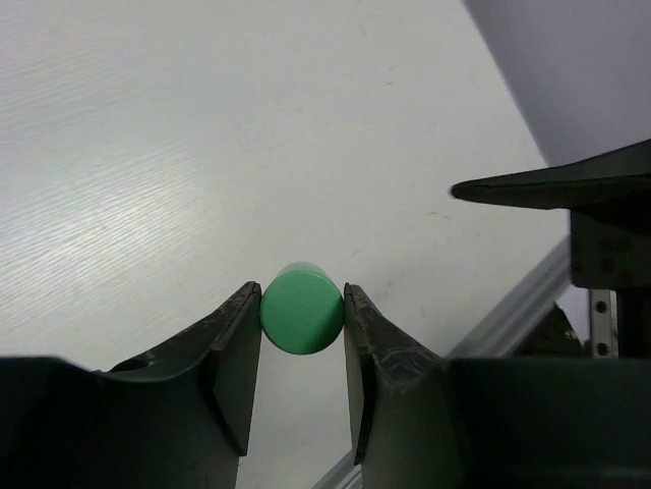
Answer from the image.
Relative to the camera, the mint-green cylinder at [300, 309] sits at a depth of 5.4 inches.
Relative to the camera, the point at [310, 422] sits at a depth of 14.6 inches.
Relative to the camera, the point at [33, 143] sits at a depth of 12.1 inches.
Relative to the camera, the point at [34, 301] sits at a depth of 11.6 inches.
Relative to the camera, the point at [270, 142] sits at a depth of 15.5 inches.
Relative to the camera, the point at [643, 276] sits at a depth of 6.7 inches.
